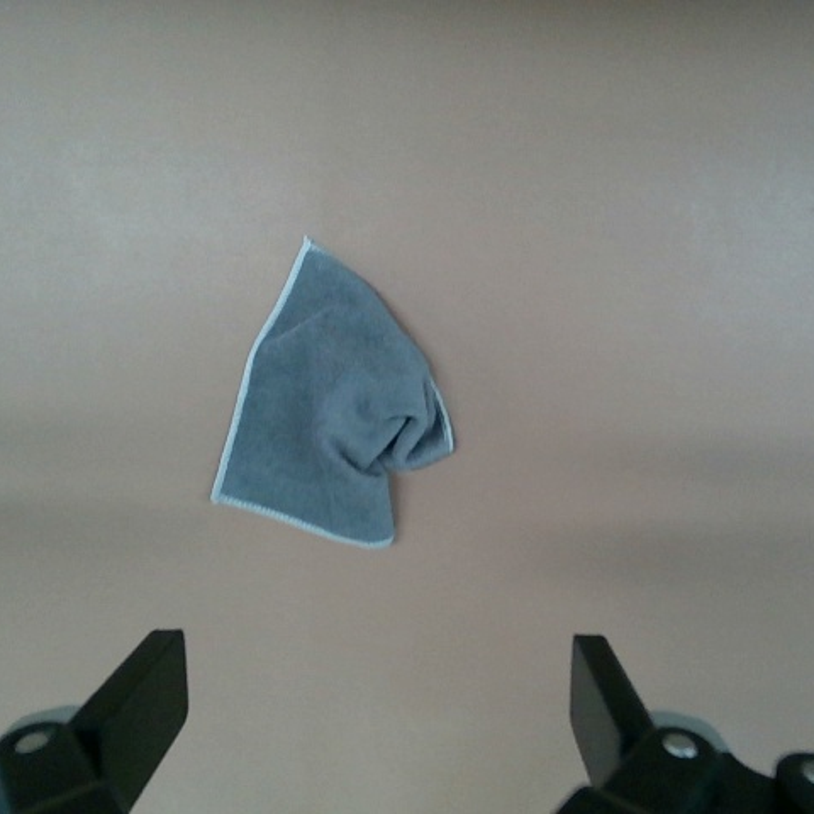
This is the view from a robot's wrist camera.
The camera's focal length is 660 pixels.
### Work out how much the end effector should move sideways and vertically to point at the towel at (340, 406). No need to be exact.
left by 5 cm, up by 2 cm

### What's the approach distance from the fingertips to the towel at (340, 406)? No need to be exact.
approx. 33 cm

